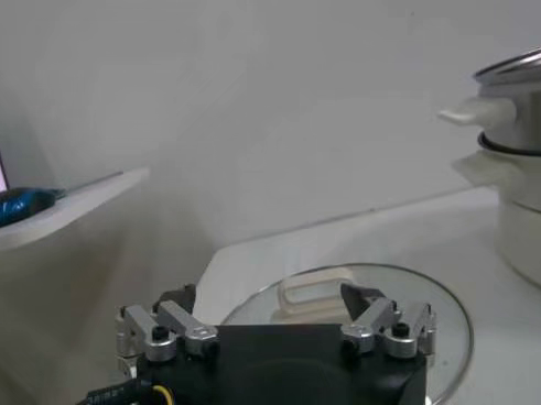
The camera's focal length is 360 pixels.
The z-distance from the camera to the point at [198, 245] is 78 cm.
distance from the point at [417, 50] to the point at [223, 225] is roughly 48 cm
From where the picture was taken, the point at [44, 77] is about 72 cm away.
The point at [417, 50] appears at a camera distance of 63 cm.
